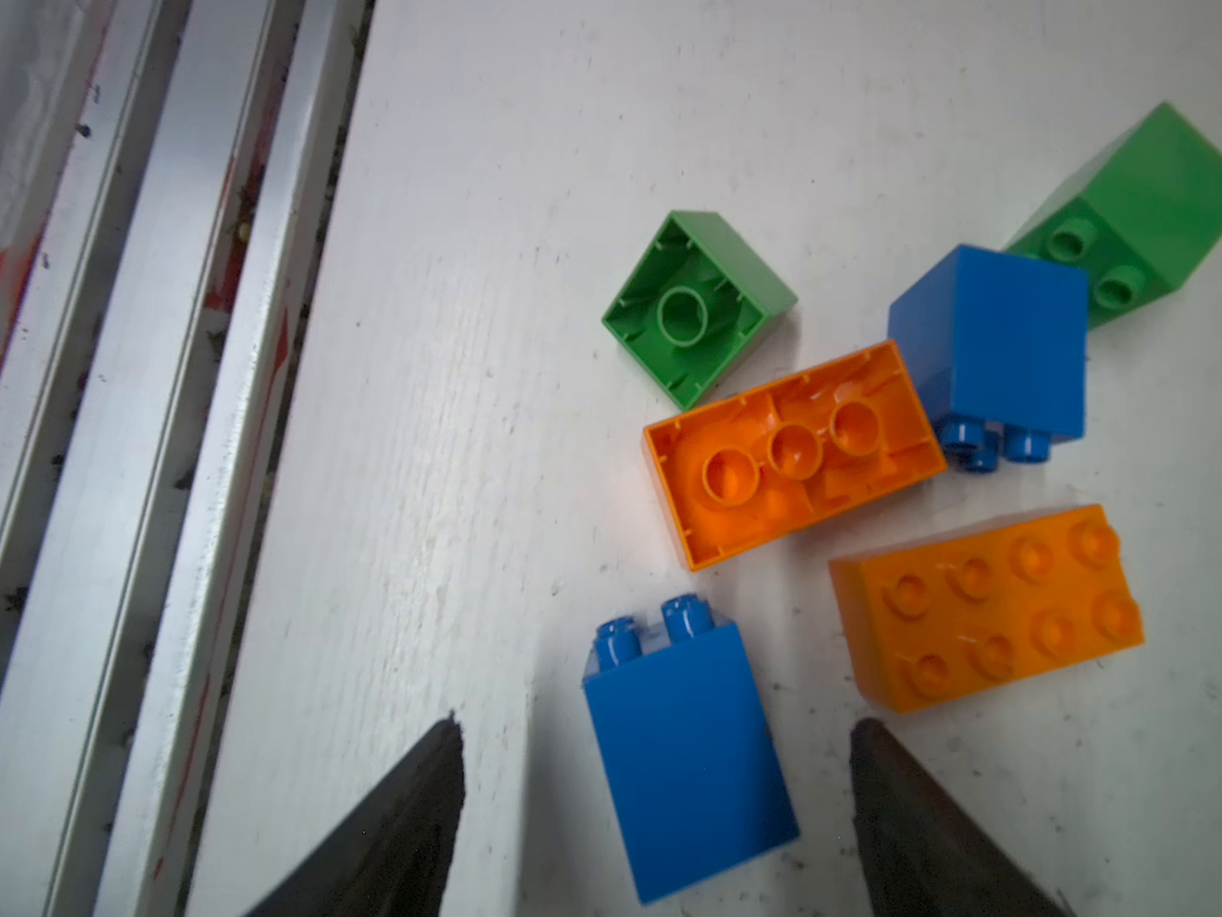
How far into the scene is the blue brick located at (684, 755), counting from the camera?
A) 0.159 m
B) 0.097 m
B
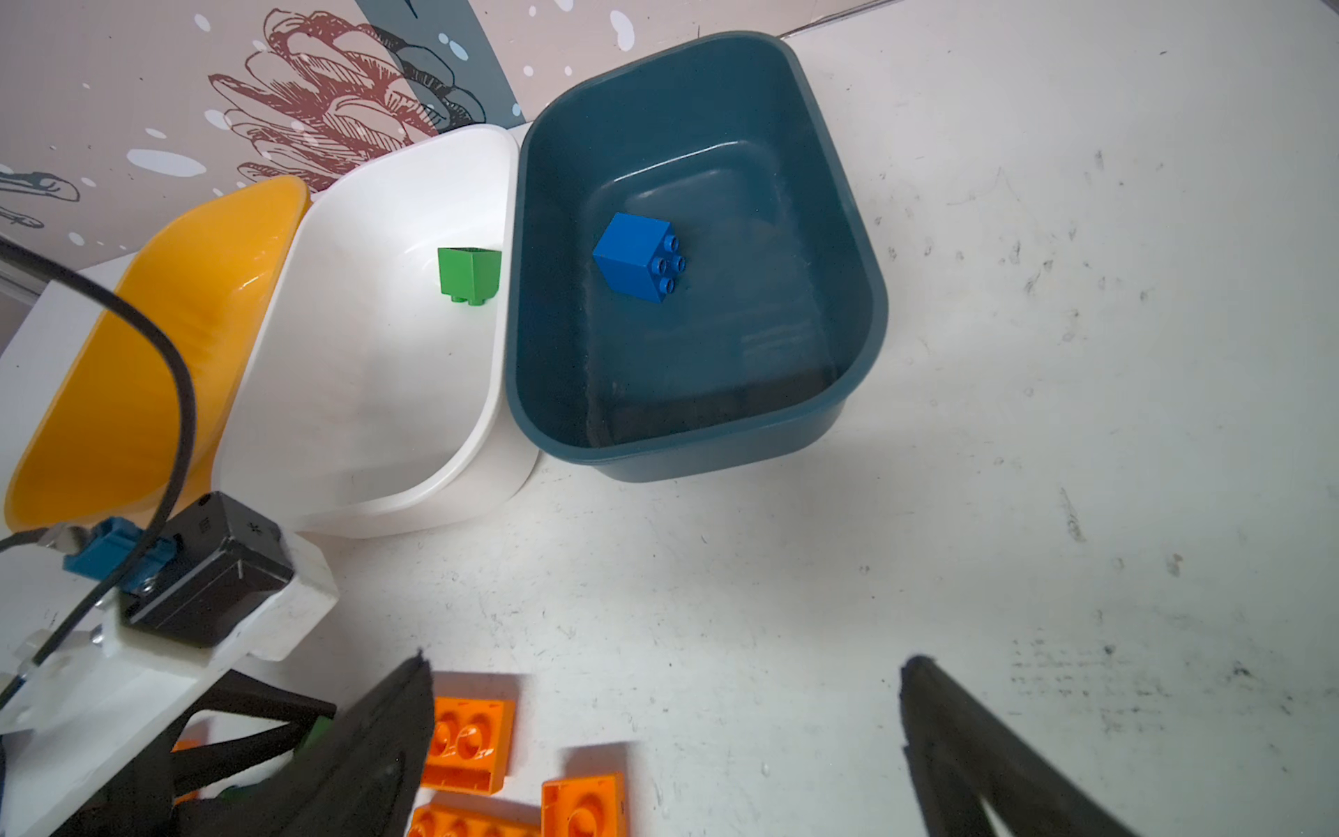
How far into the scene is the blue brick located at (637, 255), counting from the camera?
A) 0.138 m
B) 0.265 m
B
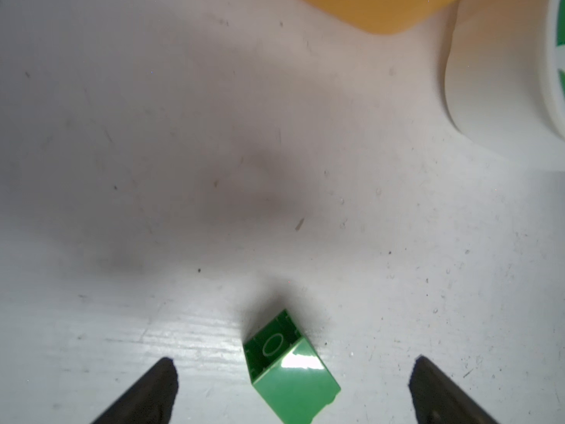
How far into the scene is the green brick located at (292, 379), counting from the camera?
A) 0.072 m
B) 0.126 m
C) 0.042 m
B
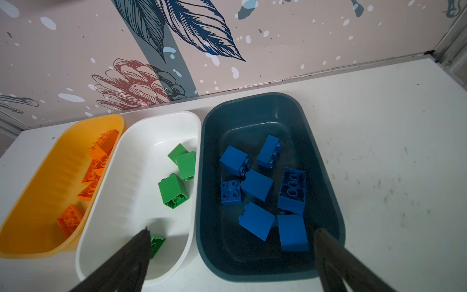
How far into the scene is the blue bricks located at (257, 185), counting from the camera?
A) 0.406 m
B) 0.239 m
B
